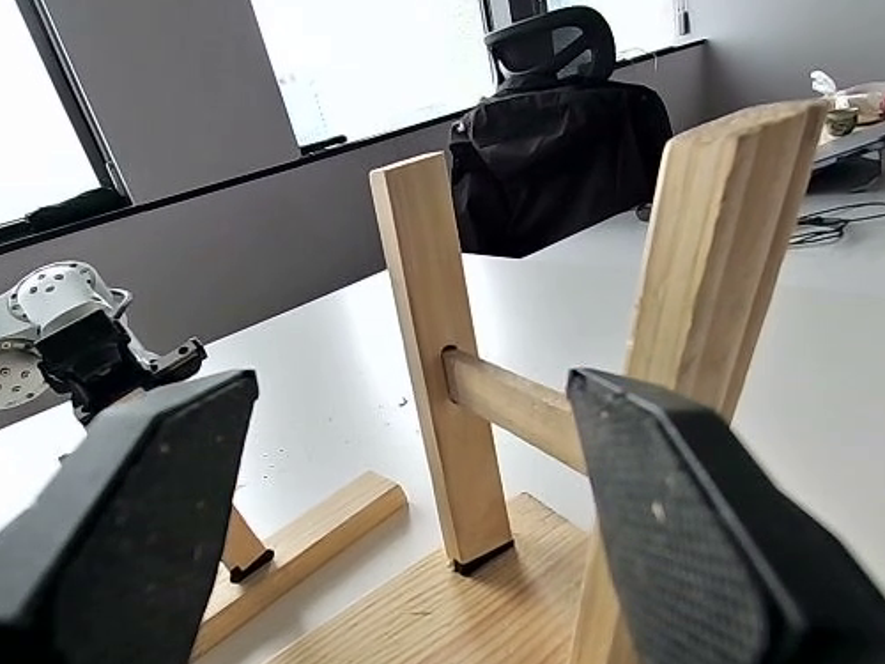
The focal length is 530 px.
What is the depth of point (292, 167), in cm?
146.9
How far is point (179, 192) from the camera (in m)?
1.35
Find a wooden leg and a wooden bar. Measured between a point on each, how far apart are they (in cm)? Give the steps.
Wooden leg: at (411, 190), depth ~ 26.2 cm
Wooden bar: at (501, 397), depth ~ 24.7 cm
Gap across the image ~ 10.8 cm
Depth gap = 26.2 - 24.7 = 1.5 cm
Straight-line distance = sqrt(gap across the image**2 + depth gap**2) = sqrt(10.8**2 + 1.5**2) = 10.9 cm
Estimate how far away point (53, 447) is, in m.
0.64
